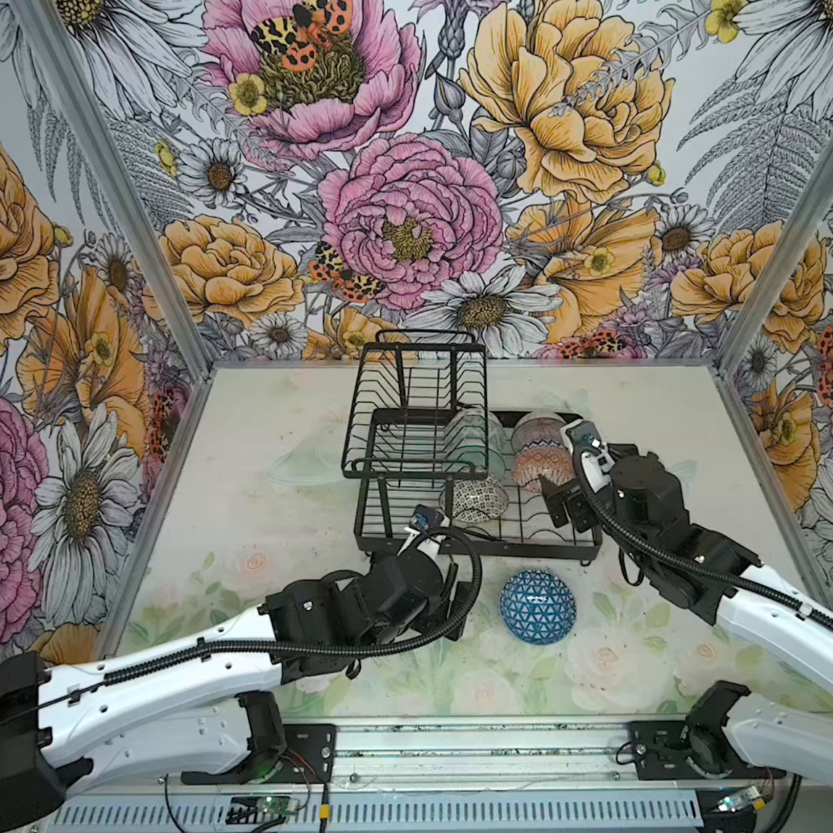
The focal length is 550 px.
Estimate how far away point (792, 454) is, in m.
1.059
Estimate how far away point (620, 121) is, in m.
0.889
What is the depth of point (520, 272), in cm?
110.0
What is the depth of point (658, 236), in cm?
104.2
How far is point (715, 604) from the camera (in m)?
0.537
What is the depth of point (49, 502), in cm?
79.2
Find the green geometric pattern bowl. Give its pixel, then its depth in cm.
(479, 438), 79.1 cm
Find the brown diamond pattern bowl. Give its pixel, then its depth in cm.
(481, 499), 99.1 cm
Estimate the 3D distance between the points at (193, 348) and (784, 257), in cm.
121.3
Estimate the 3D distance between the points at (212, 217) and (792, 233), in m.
1.060
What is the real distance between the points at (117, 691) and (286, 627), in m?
0.137
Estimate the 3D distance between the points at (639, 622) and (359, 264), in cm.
81.0
